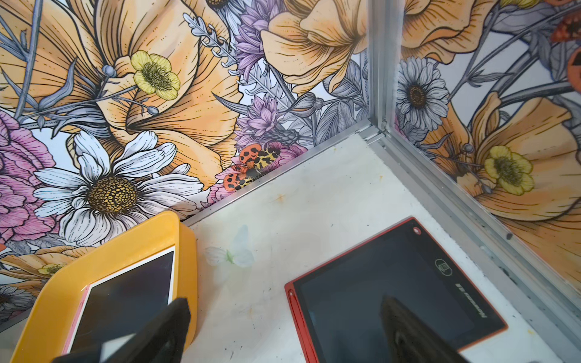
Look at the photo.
Depth estimate for pixel (435, 181), please. In m, please. Number only. 0.362
Pixel (383, 305) — depth (m)? Number only. 0.093
Does the camera see pixel (47, 18) at a greater distance than pixel (339, 84)? (yes/no) No.
Judging from the image, how far is pixel (264, 223) from pixel (339, 84) (m)? Number only. 0.302
Which is closer to the camera if you compare pixel (480, 153) and pixel (264, 223)? pixel (480, 153)
Estimate the camera's range to pixel (370, 113). In m, please. Number only. 0.466
